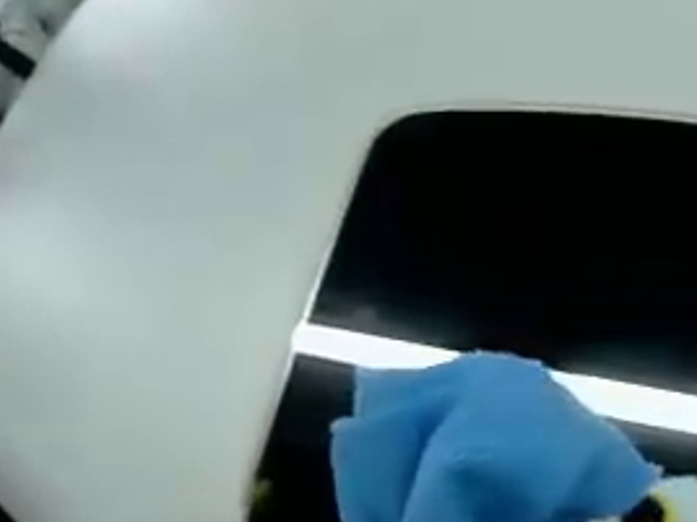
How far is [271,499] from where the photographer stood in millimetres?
153

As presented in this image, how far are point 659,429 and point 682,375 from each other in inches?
0.58

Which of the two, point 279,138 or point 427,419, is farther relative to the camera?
point 279,138

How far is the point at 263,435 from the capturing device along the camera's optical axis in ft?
0.539

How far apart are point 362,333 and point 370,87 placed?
10.8cm

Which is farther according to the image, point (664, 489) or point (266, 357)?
point (266, 357)

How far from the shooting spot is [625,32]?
6.69 inches

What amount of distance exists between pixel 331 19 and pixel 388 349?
181 mm

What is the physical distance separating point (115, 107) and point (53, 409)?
208 millimetres

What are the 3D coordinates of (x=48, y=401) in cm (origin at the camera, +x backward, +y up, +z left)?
(-24.7, -6.5, 15.7)

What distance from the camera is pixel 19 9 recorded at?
3.366 meters

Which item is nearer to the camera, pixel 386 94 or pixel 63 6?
pixel 386 94

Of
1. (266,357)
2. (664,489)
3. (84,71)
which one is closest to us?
(664,489)

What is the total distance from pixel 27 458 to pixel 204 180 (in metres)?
0.172

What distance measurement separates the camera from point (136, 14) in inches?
17.11

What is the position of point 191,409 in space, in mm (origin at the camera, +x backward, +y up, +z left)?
(-191, -52, 59)

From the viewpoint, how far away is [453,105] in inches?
7.50

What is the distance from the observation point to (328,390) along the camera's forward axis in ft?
0.523

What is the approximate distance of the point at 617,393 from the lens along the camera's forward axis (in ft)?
0.388

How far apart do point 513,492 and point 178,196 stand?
0.685 ft

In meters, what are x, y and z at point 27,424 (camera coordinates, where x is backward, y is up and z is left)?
(-0.253, -0.080, 0.178)

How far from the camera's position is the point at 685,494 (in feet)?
0.316

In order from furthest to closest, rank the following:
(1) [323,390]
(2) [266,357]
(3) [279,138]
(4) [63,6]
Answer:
(4) [63,6] → (3) [279,138] → (2) [266,357] → (1) [323,390]
